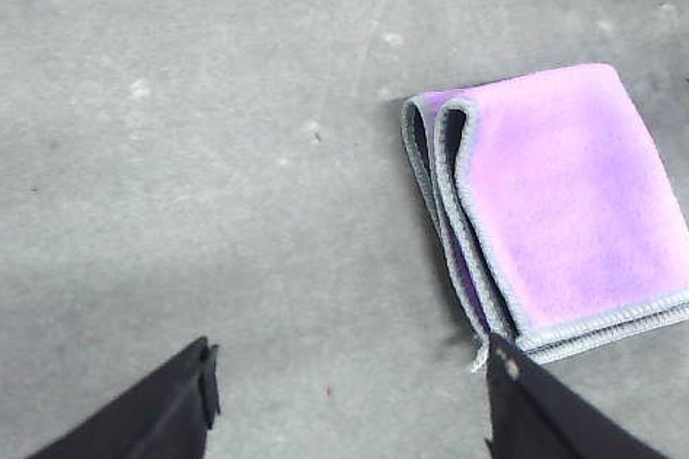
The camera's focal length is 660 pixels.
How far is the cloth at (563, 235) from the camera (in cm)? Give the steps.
Actual size ≈ 12.9 cm
Opposite edges: (509, 81), (601, 343)
Size in the image = √((601 - 509)² + (343 - 81)²) = 278 px
Depth = focal length · actual size / size in the image = 660 · 12.9 / 278 = 30.6 cm
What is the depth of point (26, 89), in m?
0.280
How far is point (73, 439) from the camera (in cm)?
8.9
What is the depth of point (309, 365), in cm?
26.7
